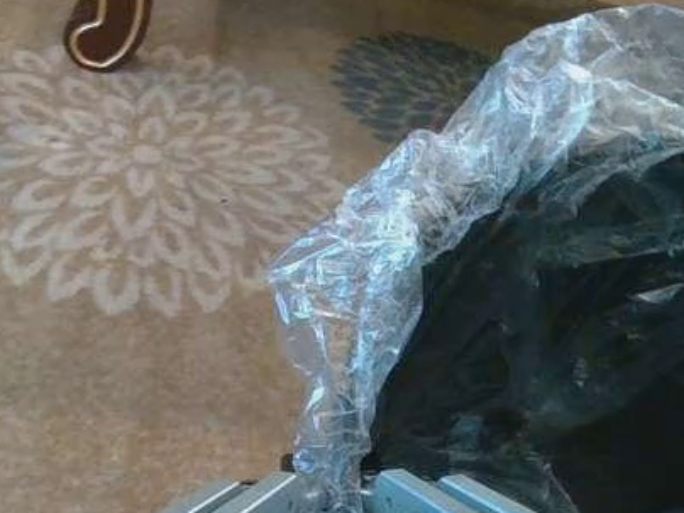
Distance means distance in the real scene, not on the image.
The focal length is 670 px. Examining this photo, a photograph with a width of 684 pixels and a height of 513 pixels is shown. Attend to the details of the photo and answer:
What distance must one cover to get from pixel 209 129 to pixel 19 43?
25.7 centimetres

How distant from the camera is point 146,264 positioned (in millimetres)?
618

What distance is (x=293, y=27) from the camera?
1018 mm

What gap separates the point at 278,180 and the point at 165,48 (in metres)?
0.272

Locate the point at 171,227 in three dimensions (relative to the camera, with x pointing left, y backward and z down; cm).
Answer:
(17.0, -66.1, -2.9)

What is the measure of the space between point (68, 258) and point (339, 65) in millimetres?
536

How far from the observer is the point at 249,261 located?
2.168ft

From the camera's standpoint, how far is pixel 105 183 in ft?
2.216

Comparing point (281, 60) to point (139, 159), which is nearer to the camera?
point (139, 159)

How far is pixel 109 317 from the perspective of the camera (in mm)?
564

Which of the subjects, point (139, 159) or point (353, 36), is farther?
point (353, 36)

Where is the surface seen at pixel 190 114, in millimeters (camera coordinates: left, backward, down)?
(181, -799, -169)

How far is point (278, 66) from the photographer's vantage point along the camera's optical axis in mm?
931

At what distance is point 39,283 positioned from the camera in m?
0.566

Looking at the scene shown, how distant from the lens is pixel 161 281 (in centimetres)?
60.9

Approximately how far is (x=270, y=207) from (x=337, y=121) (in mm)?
210

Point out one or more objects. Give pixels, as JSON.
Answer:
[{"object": "clear liner", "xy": [339, 402]}]

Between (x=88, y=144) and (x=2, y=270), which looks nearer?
(x=2, y=270)
